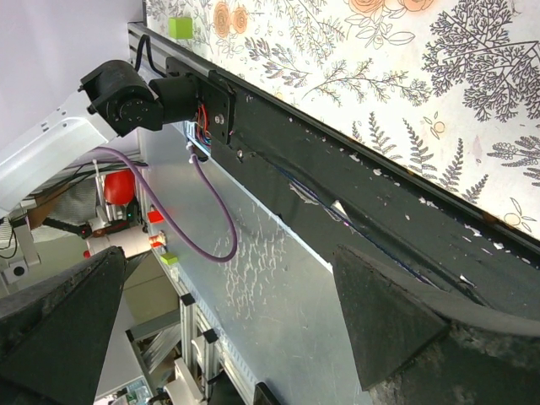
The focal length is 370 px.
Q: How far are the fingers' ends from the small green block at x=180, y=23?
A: Approximately 0.448 m.
